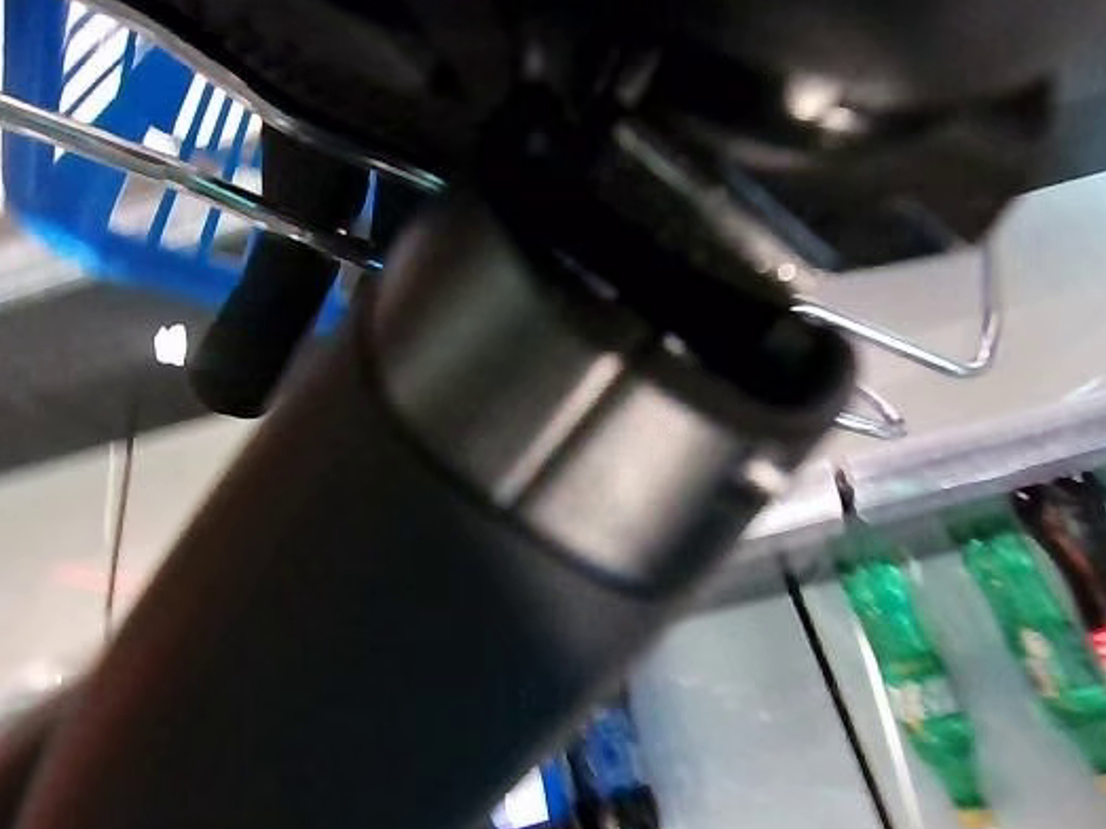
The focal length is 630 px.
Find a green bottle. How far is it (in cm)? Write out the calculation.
Position in the image: (920, 692)
Edge pixels: (894, 710), (950, 685)
Span in pixels = √((950 − 894)² + (710 − 685)²) = 61 px
Actual span ≈ 5.5 cm
Depth = focal length × actual span ÷ span in pixels = 630 × 5.5 ÷ 61 = 56.8 cm
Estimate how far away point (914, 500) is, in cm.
44.4
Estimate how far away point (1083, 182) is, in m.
0.78
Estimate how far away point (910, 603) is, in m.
0.62
